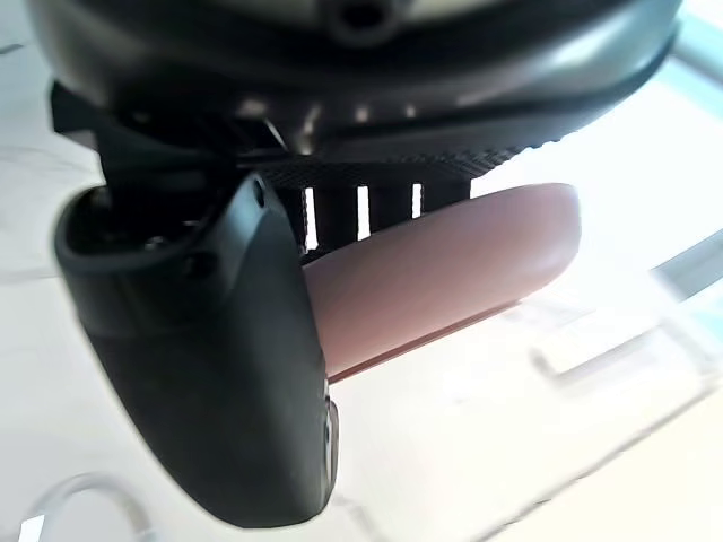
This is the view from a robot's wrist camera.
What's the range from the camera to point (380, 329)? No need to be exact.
9 cm
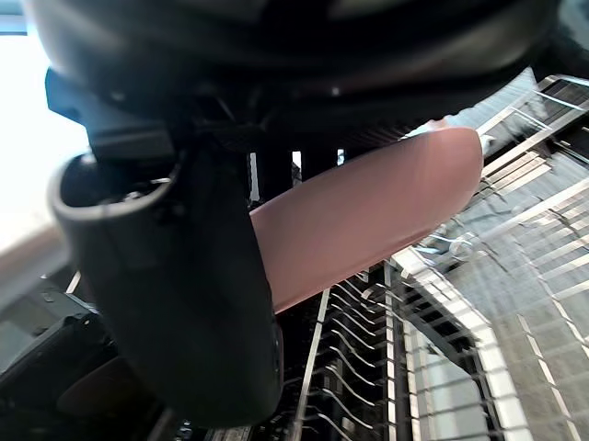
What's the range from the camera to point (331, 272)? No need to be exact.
9 cm
